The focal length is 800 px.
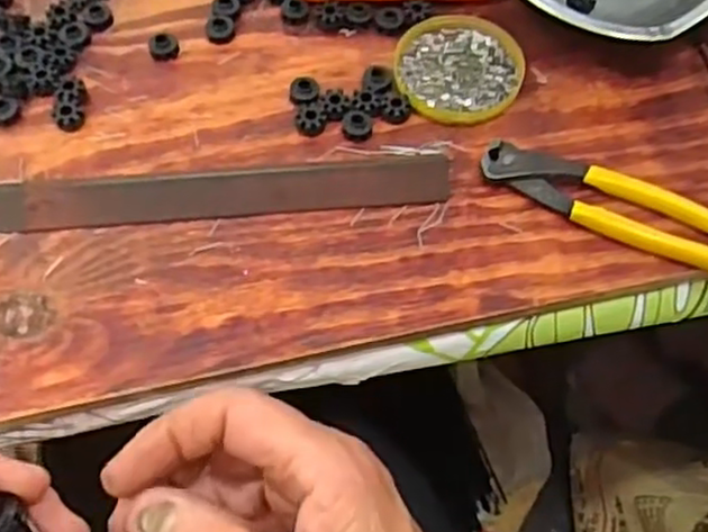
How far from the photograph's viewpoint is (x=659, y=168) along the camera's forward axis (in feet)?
1.613

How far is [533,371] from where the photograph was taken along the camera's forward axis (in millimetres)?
1187

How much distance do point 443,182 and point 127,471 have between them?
283mm

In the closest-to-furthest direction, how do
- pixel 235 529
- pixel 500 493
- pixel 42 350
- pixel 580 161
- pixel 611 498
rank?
pixel 235 529 → pixel 42 350 → pixel 580 161 → pixel 611 498 → pixel 500 493

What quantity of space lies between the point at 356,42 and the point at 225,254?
0.182 meters

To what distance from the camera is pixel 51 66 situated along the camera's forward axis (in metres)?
0.527

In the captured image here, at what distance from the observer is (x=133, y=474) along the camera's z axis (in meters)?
0.255

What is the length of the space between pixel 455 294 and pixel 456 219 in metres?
0.048

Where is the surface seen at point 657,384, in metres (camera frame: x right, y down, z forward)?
(0.432, 0.168, 1.124)

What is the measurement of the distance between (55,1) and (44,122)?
109 millimetres

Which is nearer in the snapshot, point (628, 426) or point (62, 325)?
point (62, 325)

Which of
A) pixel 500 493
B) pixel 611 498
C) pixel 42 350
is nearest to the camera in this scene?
pixel 42 350

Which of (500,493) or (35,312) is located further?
(500,493)

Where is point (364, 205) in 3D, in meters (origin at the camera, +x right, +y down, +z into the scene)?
(0.006, -0.037, 0.481)

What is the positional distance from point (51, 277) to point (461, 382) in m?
0.804

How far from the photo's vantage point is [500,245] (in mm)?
468

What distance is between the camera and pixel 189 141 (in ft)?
1.657

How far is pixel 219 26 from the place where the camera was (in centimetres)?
54.1

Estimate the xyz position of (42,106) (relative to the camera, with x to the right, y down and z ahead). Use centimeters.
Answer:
(-20.0, -10.3, 51.8)

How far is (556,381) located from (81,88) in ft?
2.863

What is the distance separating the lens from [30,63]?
0.528 metres

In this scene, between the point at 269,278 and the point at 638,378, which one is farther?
the point at 638,378

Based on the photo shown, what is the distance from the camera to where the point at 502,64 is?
53.1 cm
